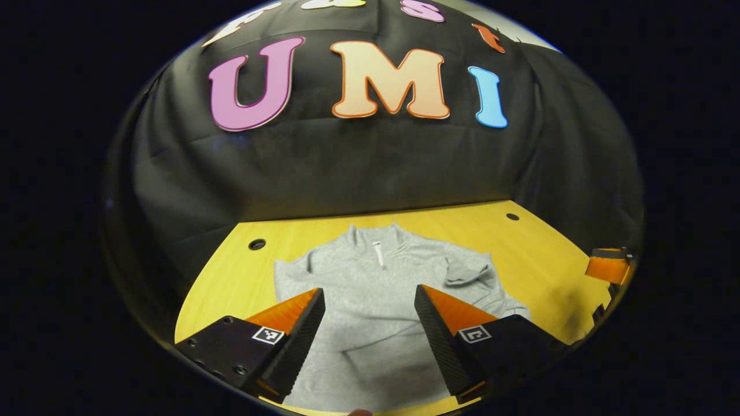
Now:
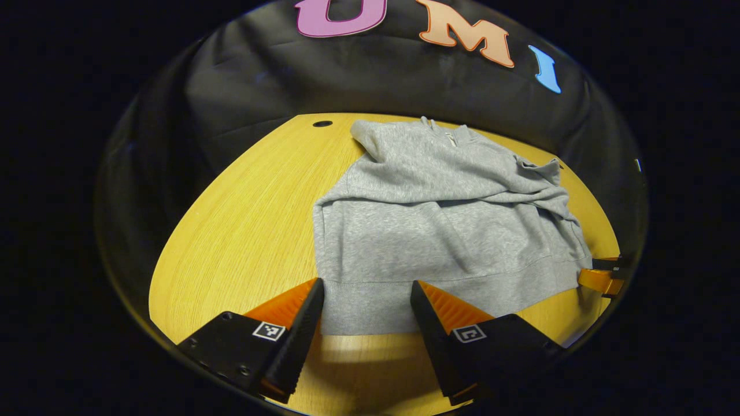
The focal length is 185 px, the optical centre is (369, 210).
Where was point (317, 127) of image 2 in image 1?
[252, 251]
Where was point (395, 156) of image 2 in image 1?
hidden
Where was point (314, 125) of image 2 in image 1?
[250, 246]
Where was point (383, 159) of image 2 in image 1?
hidden
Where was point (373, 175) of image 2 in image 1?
hidden
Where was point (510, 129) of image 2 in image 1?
[454, 197]
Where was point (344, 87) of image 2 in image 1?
[271, 195]
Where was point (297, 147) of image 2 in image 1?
[236, 282]
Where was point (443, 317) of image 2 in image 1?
on the gripper
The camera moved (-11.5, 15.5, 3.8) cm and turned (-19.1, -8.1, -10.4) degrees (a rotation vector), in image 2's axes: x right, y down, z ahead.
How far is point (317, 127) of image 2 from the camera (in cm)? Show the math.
In image 1: (252, 251)
Lens distortion: too large to triangulate
Estimated depth ≈ 40.8 cm
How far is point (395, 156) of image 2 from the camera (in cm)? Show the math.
In image 1: hidden, so can't triangulate
Estimated depth ≈ 20.5 cm
